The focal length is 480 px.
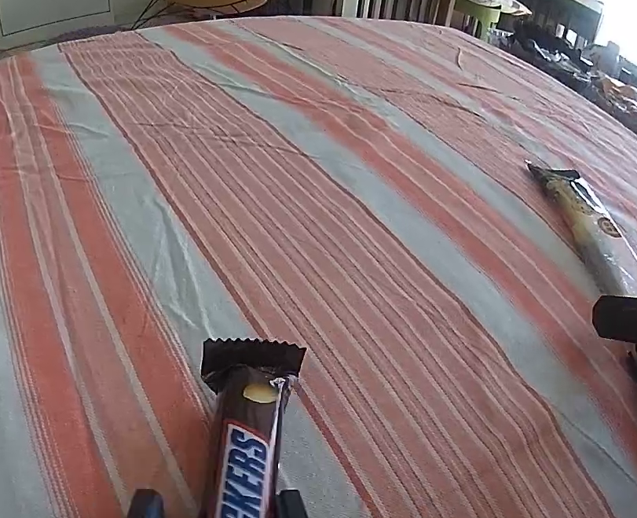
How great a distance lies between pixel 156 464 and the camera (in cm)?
12.0

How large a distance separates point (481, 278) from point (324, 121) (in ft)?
0.494

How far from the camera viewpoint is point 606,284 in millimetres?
228

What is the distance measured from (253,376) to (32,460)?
0.070m

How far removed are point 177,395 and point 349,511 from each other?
6.3 cm

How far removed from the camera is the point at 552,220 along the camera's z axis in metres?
0.272

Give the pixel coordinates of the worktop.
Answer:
(53, 219)

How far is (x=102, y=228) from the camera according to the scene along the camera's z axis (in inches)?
7.67

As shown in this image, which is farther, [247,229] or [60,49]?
[60,49]

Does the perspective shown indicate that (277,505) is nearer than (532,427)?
Yes

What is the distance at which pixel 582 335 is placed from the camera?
199 millimetres

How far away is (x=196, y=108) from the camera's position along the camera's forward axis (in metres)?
0.300

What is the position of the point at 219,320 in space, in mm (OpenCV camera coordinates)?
(-34, 21, 165)

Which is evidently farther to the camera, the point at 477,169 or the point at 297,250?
the point at 477,169

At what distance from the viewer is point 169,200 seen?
0.709 feet

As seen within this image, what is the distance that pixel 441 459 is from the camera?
139mm

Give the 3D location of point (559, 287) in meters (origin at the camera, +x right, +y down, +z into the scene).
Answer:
(0.121, 0.007, 0.222)

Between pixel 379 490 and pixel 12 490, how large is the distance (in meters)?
0.107
